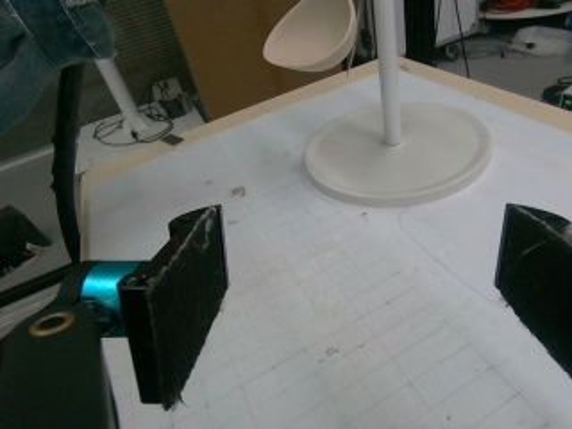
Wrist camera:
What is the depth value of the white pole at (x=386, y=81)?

around 39 centimeters

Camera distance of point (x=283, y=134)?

around 54 centimeters

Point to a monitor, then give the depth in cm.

monitor not visible

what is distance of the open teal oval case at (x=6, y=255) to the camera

no open teal oval case in this image

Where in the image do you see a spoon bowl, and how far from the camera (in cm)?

(x=311, y=36), 31 centimeters

